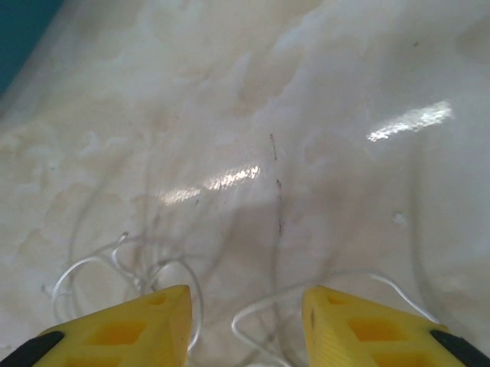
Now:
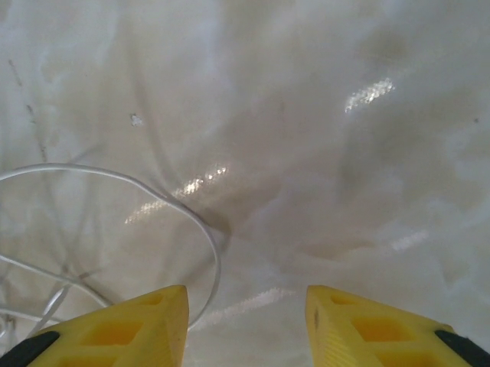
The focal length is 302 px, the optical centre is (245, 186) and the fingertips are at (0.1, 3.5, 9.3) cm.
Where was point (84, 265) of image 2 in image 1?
[291, 343]
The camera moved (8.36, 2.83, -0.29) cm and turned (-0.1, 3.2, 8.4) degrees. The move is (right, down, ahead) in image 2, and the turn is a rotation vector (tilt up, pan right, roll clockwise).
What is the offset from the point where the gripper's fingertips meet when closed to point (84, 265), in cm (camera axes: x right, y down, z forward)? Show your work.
In image 1: (291, 343)
Lens distortion: small
Without the rotation = (291, 343) rotated by (0.1, -3.2, -8.4) degrees = (296, 334)
Disparity in x = 296 - 84 = 212 px
Pixels from centre = 296 - 245 = 51 px
Depth = (focal length * move right - pixels from centre * move ahead) / disparity = (302 * 8.36 - 51 * (-0.29)) / 212 = (2524.72 - (-14.79)) / 212 = 2539.51 / 212 = 12.0 cm
Right of the camera = (x - centre x) * depth / focal length = (84 - 245) * 12.0 / 302 = -6.4 cm
Down from the camera = (y - centre y) * depth / focal length = (265 - 186) * 12.0 / 302 = 3.1 cm
From the fingertips = (right, down, depth) - fingertips = (-6.4, 3.1, 12.0) - (0.1, 3.5, 9.3) = (-6.5, -0.4, 2.7) cm
Is that point where the fingertips would close? no
